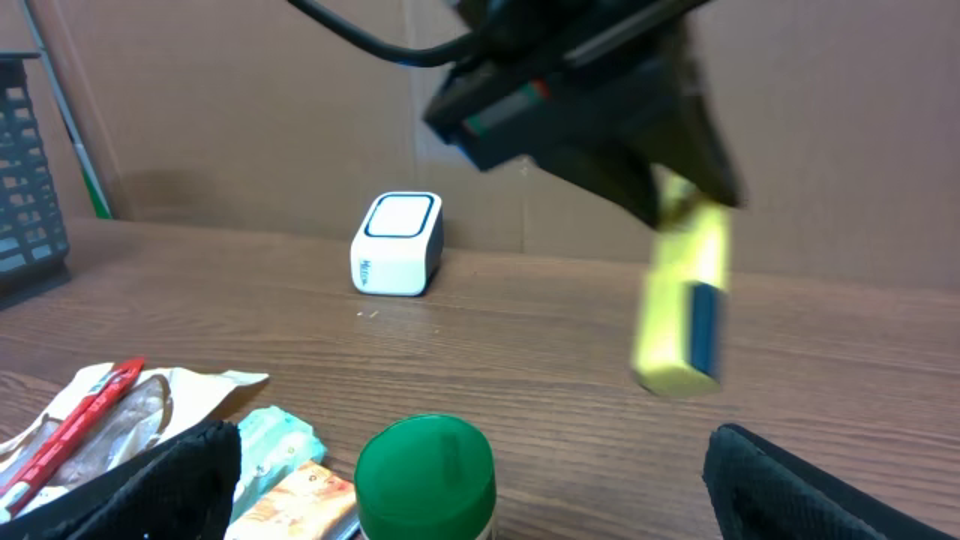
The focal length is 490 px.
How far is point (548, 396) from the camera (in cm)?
39.0
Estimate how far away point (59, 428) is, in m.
0.326
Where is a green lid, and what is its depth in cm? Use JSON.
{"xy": [425, 464], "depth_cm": 22.8}
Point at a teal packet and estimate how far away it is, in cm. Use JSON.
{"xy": [278, 441], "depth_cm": 31.6}
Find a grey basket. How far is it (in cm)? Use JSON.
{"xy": [35, 246], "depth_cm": 60.2}
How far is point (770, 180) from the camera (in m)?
0.524
